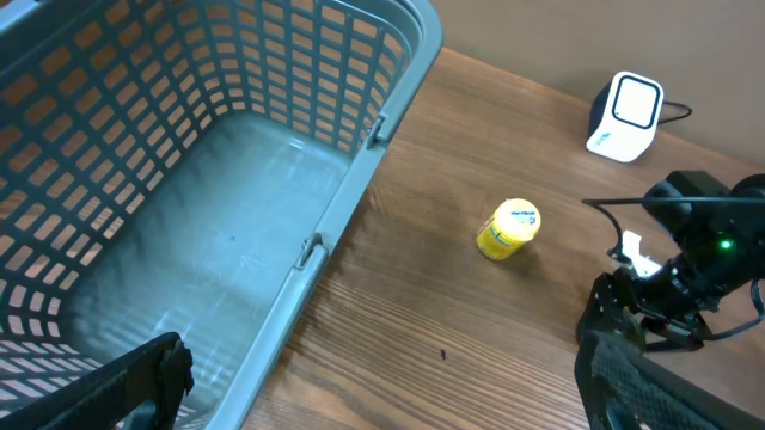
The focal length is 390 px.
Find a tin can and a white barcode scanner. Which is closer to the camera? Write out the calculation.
Tin can: pixel (510, 227), depth ≈ 48.1 cm
White barcode scanner: pixel (625, 111), depth ≈ 63.1 cm
Depths: 48.1 < 63.1
Closer to the camera: tin can
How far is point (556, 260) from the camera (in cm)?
57.0
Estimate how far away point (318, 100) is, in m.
0.490
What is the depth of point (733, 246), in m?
0.359
